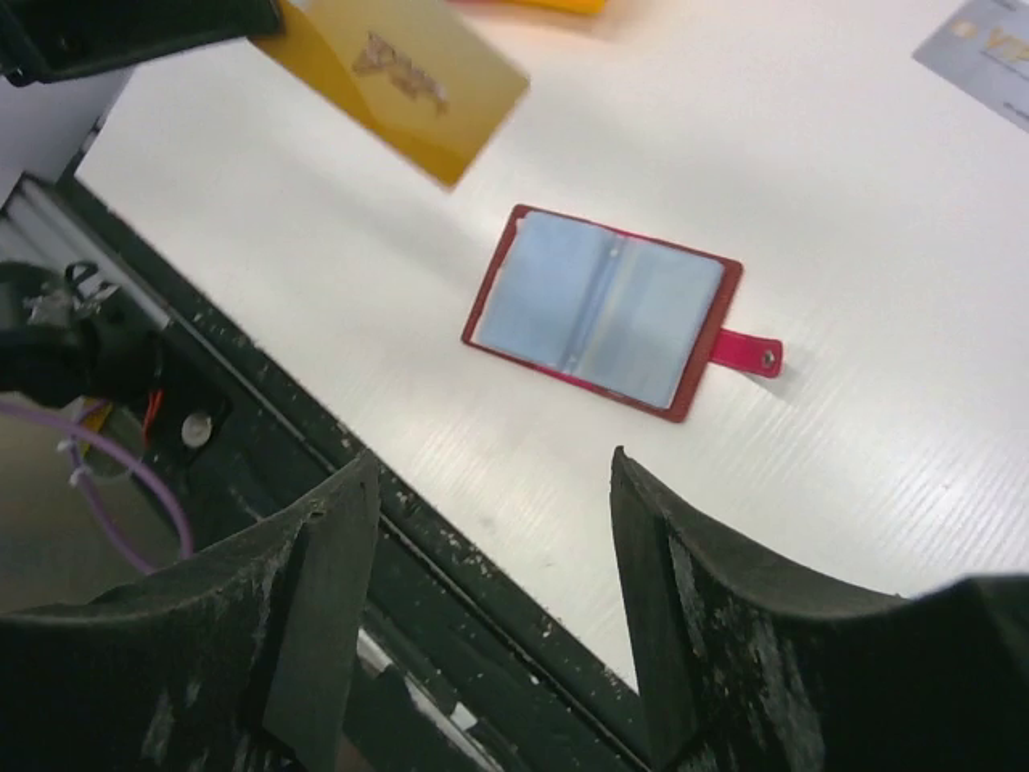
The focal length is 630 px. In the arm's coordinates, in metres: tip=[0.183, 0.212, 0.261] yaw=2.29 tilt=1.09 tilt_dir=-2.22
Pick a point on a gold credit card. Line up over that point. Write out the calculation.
Gold credit card: at (397, 63)
Going straight down, the gripper lands at: (655, 490)
Error right in the image ~ -0.041 m
Error up in the image ~ 0.133 m
Image right, in the arm's axes = (cos(yaw), sin(yaw)) = (cos(2.29), sin(2.29)) = (-0.659, 0.752)
Image up, in the arm's axes = (-sin(yaw), cos(yaw)) = (-0.752, -0.659)
Move = error right * image right + error up * image up = -0.041 * (-0.659, 0.752) + 0.133 * (-0.752, -0.659) = (-0.073, -0.118) m
New position = tip + move = (0.183, 0.212) + (-0.073, -0.118) = (0.110, 0.094) m
Length of the move = sqrt((-0.073)**2 + (-0.118)**2) = 0.139 m
Lined up to begin with (within 0.02 m)? 0.139 >= 0.02, so no
